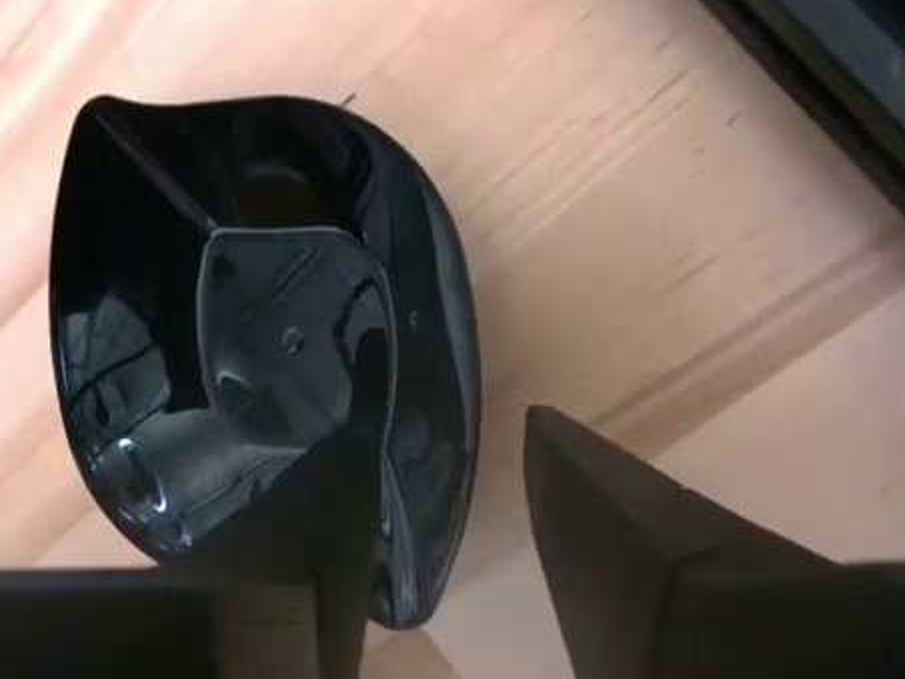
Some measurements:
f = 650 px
Approach-axis distance from fingertips to the glossy black teardrop plate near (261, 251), please.

2.7 cm.

left/right + up/down from the gripper's centerline to the glossy black teardrop plate

Left: 3.7 cm; up: 2.5 cm.

